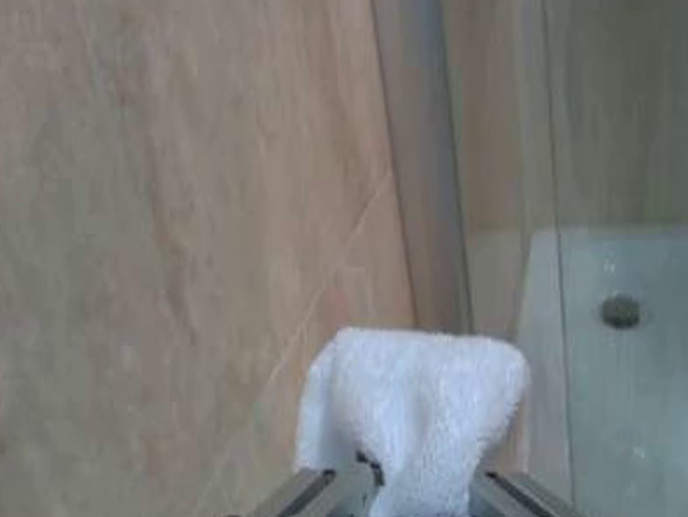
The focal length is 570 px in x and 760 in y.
Which one is deeper in the image, point (605, 486) or the towel near (416, 399)?
Answer: point (605, 486)
Determine whether point (210, 212) or point (341, 91) is closer to the camera.
Answer: point (210, 212)
Estimate, in the real 3D scene, the distance from point (341, 91) to the towel near (416, 399).
Answer: 20.4 centimeters
How big is the depth gap between point (587, 138) and point (285, 516)?
Answer: 28.3 centimeters
